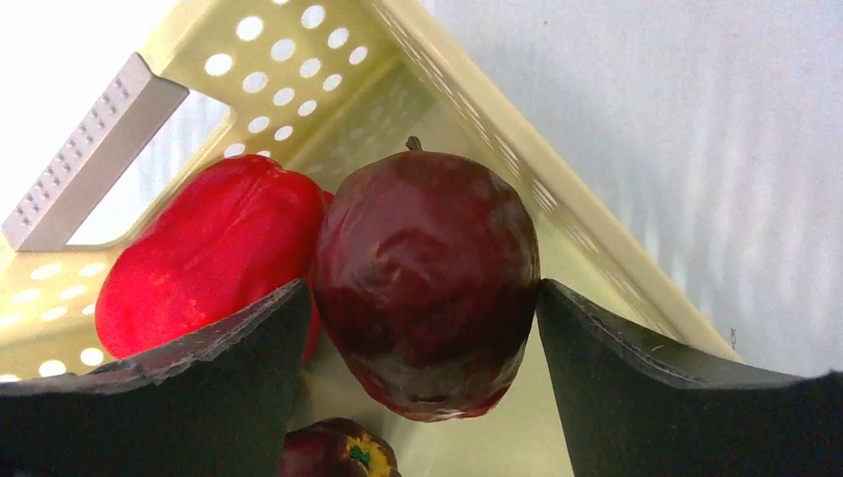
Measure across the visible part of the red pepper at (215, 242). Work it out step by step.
Physical span ≈ 8.5 cm
Endpoints: (97, 303), (320, 189)
Apparent span = sqrt((320 - 97)^2 + (303 - 189)^2) = 250 px
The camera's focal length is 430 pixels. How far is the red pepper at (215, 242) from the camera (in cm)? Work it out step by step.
Depth = focal length * physical span / apparent span = 430 * 8.5 / 250 = 14.6 cm
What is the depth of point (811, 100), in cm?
14.6
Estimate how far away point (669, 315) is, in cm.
8.4
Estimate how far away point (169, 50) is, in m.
0.117
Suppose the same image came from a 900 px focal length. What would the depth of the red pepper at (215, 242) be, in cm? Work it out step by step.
Depth = focal length * physical span / apparent span = 900 * 8.5 / 250 = 30.6 cm
